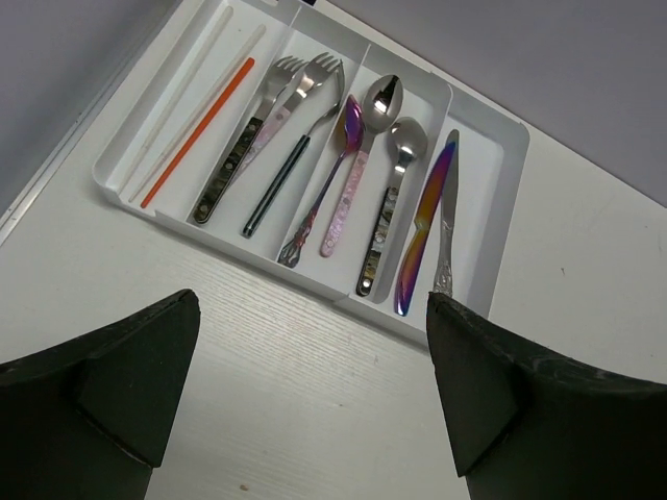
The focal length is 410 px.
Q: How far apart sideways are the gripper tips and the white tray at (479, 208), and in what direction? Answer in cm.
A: right: 18
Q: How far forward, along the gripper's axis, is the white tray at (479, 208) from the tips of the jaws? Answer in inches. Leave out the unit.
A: 10
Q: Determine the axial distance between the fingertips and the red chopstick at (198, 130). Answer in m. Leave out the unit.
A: 0.25
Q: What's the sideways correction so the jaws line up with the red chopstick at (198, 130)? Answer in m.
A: left: 0.12
